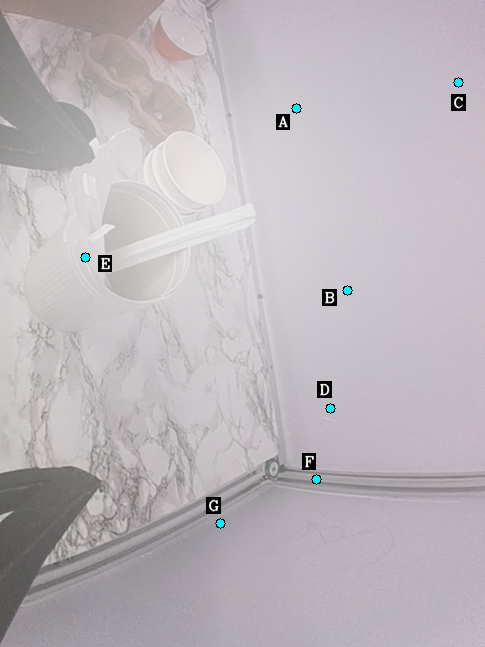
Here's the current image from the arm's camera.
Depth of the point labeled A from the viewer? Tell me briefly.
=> Somewhere near 59.0 centimetres.
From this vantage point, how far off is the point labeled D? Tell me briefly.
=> Its depth is about 57.1 centimetres.
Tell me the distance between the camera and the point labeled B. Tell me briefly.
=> Approximately 55.0 centimetres.
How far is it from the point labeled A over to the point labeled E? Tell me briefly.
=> They're about 55.7 centimetres apart.
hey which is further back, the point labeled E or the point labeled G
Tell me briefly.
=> I think the point labeled G.
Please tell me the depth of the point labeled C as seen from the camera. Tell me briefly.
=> I'd say 39.9 centimetres.
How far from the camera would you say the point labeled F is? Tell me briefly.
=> Somewhere near 56.6 centimetres.
